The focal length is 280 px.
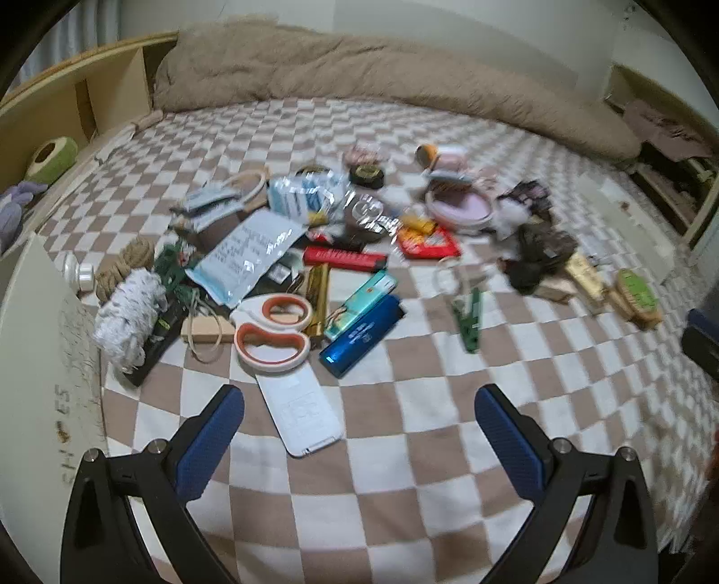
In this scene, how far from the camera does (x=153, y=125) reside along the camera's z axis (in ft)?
1.505

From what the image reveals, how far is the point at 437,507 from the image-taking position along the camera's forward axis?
0.137m

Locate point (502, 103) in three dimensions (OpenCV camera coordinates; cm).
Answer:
(45.5, -64.3, 59.6)

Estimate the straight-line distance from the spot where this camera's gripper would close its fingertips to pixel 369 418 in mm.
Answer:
59

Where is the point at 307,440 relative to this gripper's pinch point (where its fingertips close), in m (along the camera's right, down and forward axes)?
(-0.031, 0.049, 0.028)

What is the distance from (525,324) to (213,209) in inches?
13.50

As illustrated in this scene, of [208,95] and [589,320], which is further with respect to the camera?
[208,95]

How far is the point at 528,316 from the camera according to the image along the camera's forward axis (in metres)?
0.234

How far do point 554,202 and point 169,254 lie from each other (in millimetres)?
595

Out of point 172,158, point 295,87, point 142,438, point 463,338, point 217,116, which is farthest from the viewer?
point 295,87

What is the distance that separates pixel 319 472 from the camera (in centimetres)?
14.9

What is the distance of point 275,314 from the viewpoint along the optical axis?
0.208 metres

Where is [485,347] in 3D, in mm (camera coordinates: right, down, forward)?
(108, 33, 212)

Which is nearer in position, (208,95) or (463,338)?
(463,338)

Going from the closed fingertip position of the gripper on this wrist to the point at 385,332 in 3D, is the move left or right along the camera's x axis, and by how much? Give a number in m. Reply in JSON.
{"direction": "right", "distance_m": 0.022}

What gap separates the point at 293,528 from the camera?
0.123 m

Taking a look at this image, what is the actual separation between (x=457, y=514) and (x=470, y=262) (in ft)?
0.768

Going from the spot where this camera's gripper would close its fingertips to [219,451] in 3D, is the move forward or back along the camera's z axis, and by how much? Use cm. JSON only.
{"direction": "back", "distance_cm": 4.9}

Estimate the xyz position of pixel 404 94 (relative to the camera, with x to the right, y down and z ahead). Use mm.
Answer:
(137, -622, 615)

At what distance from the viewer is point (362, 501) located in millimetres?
139

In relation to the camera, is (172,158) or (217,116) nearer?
(172,158)

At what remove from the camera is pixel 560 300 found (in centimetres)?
24.7

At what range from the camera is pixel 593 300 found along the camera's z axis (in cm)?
23.4

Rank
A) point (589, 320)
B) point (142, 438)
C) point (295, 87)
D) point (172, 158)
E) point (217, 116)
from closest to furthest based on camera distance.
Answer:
point (142, 438), point (589, 320), point (172, 158), point (217, 116), point (295, 87)

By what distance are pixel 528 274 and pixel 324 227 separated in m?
0.218

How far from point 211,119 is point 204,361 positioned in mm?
613

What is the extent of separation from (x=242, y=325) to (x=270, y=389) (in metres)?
0.051
